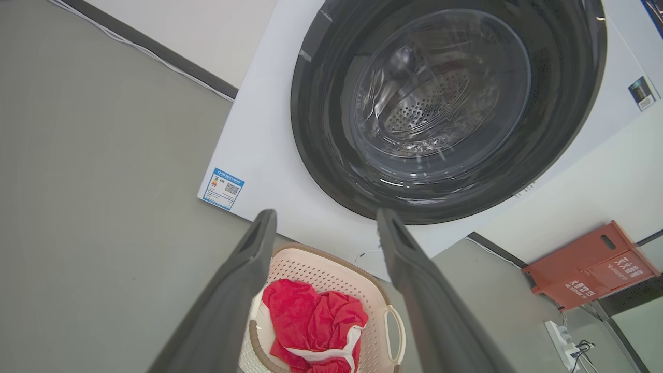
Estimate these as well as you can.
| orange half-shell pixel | Not in view |
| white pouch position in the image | No white pouch visible |
| the basket at <331, 270> → the spot at <296, 161> length | 0.262 m |
